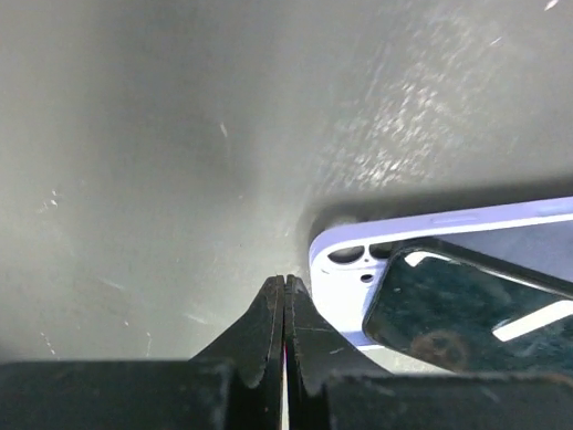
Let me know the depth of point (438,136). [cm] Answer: It's about 16.0 cm away.
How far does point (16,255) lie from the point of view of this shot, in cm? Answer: Estimated at 18.1 cm.
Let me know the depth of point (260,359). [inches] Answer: It's about 3.1 in away.
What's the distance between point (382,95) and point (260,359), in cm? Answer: It's about 10.6 cm.
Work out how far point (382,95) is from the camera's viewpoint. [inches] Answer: 5.9 in or so.
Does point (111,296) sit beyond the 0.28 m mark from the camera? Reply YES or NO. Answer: NO
